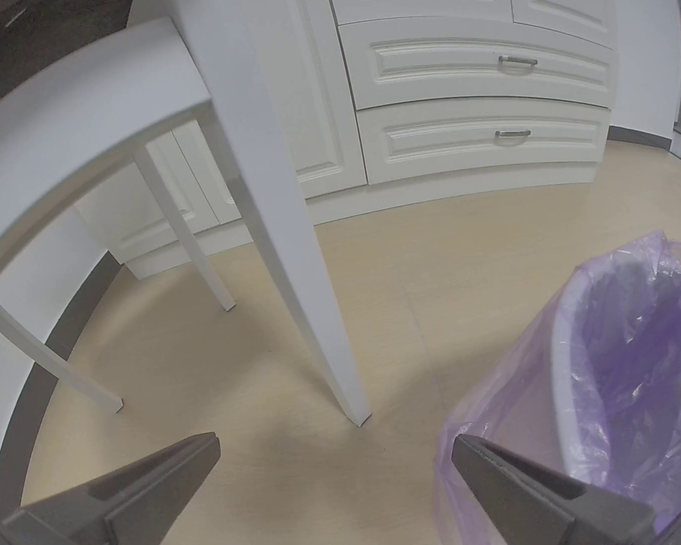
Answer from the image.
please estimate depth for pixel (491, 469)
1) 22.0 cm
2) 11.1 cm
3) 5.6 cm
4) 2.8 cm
3
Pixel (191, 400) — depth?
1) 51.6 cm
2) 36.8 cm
2
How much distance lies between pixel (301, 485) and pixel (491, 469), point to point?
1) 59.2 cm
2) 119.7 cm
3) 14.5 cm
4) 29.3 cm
4
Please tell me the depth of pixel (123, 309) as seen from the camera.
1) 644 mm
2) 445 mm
1
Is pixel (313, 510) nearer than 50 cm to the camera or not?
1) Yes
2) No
1
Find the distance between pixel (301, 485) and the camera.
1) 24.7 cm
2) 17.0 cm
1
